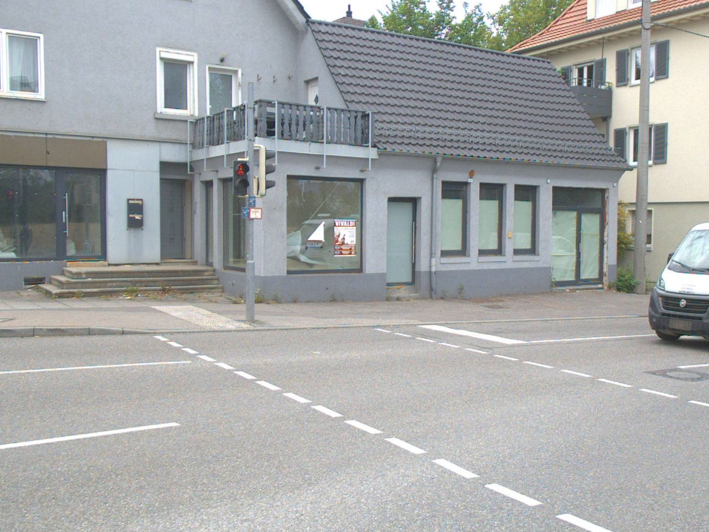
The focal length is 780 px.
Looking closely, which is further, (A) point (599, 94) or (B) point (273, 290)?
(A) point (599, 94)

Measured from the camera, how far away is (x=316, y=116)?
17.9 metres

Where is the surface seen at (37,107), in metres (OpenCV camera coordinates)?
(-7.52, -3.59, 19.01)

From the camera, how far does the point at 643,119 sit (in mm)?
23445

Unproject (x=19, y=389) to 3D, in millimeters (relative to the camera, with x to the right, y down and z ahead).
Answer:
(-3428, 1208, 8200)

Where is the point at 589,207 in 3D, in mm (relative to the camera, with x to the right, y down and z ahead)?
(7069, -1683, 23167)

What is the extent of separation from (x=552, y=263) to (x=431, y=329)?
28.1 feet

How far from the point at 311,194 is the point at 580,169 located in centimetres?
778

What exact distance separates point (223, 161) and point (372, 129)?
373 cm

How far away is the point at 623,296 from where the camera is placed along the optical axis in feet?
72.0

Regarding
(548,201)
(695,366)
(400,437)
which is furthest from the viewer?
(548,201)

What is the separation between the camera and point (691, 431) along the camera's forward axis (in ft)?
23.5

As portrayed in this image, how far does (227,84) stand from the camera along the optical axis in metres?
21.7

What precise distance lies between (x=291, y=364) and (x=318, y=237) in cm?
829

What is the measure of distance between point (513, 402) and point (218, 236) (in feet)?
42.7

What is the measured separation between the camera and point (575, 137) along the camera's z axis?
2362cm

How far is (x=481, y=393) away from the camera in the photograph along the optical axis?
8.74 metres

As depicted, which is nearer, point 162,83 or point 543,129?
point 162,83

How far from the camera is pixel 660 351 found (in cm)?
1241

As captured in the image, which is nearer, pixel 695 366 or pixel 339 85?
pixel 695 366

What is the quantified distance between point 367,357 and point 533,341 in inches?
148

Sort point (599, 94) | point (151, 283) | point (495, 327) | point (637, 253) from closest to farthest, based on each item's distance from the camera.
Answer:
point (495, 327)
point (151, 283)
point (637, 253)
point (599, 94)

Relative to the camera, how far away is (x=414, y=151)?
759 inches
